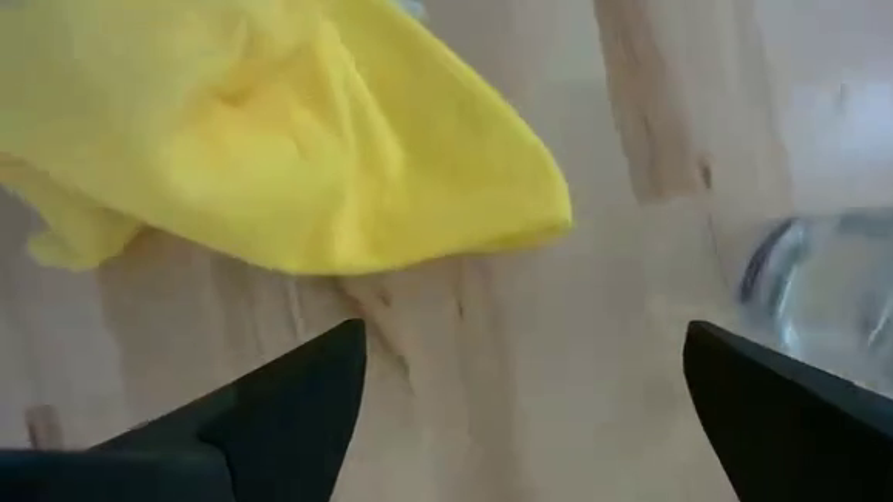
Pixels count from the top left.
(1) For a robot that picked up the cloth seen at (249, 116), which way would it carry it to reach the bottle seen at (862, 291), left or right in the frame?
Solution: Right
(2) Vertically in the frame, which direction is the cloth seen at (249, 116) from the bottle seen at (862, 291): down or up?
Solution: Up
(3) Would a 0.3 m advance of the gripper push its fingertips past the spot where they're even with the bottle seen at (862, 291)? (Y/N)
Solution: Y
